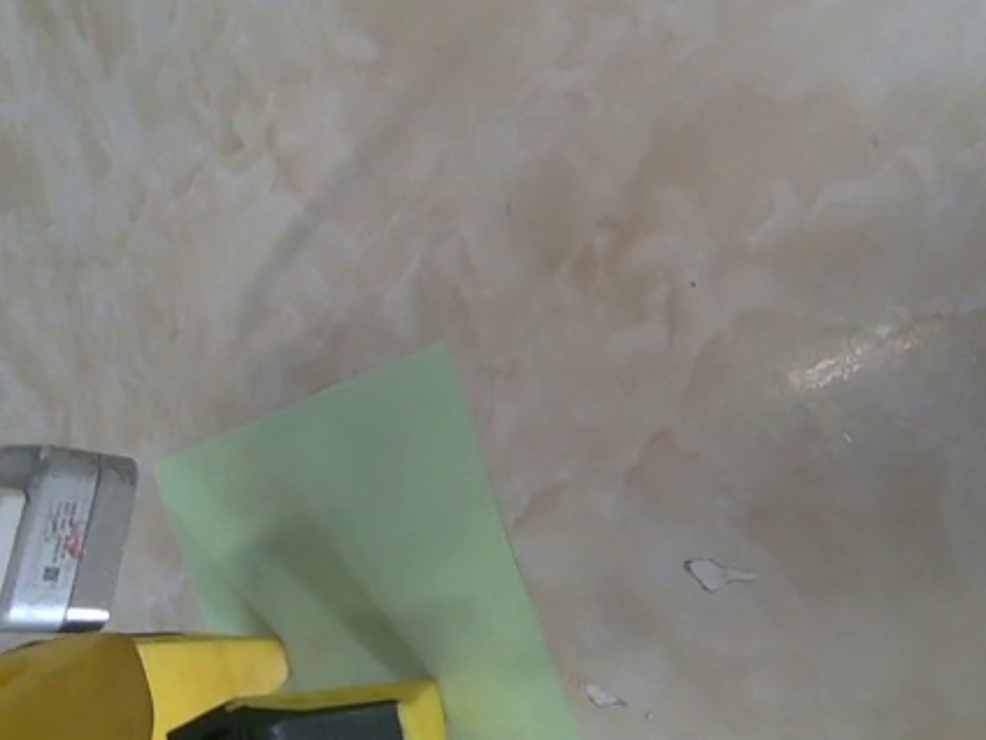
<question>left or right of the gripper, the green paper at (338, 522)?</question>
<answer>left</answer>
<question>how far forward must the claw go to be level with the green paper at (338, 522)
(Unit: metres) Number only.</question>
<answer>0.155</answer>
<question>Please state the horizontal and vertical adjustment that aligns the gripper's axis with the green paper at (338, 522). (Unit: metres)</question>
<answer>left 0.077, then down 0.098</answer>
